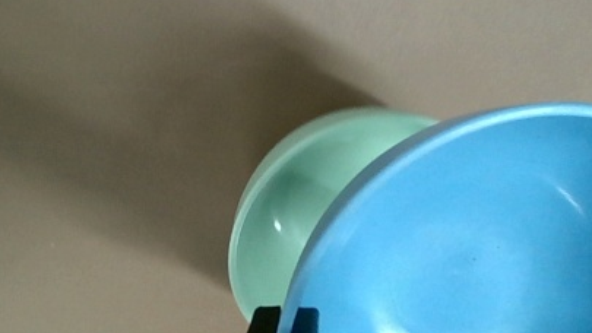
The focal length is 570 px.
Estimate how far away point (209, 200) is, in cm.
29.7
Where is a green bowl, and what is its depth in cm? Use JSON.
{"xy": [303, 193], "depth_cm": 28.7}
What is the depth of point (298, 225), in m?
0.29
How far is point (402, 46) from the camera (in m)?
0.29
